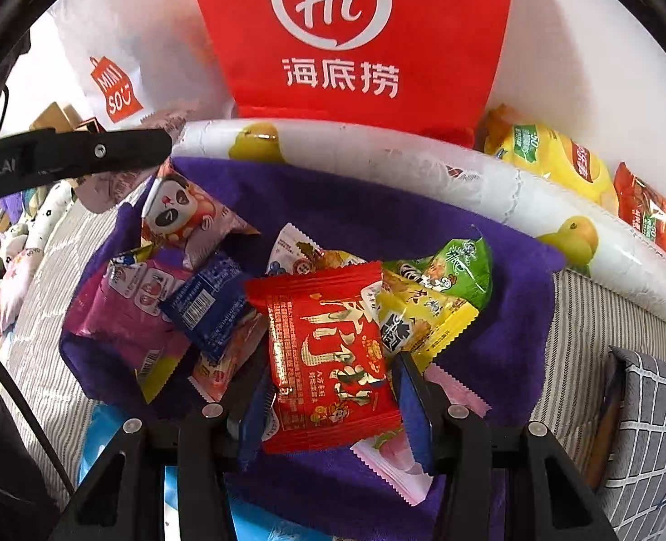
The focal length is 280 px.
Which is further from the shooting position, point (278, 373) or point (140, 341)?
point (140, 341)

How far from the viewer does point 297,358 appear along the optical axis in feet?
0.328

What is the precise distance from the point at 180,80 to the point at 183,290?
0.220 metres

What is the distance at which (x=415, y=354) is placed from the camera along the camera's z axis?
0.118 metres

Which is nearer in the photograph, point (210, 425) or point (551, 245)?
point (210, 425)

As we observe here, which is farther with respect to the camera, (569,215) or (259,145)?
(259,145)

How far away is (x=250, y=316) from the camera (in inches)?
5.94

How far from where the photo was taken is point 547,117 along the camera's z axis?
206mm

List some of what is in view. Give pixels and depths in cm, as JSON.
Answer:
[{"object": "green packet", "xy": [458, 268], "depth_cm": 13.7}, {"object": "dark blue packet", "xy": [208, 303], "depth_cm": 14.5}, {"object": "yellow packet", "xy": [425, 317], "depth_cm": 12.1}, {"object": "magenta packet", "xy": [115, 313], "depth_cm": 12.8}, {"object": "purple cloth", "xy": [489, 341], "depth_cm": 15.2}, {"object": "panda packet", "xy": [185, 213], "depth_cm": 15.7}]

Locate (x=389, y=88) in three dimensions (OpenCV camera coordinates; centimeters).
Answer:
(4.0, -13.2, 16.8)

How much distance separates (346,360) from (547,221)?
16.1 cm

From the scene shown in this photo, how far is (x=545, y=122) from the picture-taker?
213mm

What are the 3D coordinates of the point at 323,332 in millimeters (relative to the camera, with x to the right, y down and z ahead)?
(-4, 24, 106)

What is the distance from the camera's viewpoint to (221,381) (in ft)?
0.478

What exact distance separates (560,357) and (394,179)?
0.603ft

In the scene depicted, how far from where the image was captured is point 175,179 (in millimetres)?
162

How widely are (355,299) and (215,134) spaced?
0.611 feet

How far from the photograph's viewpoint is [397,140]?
0.548ft
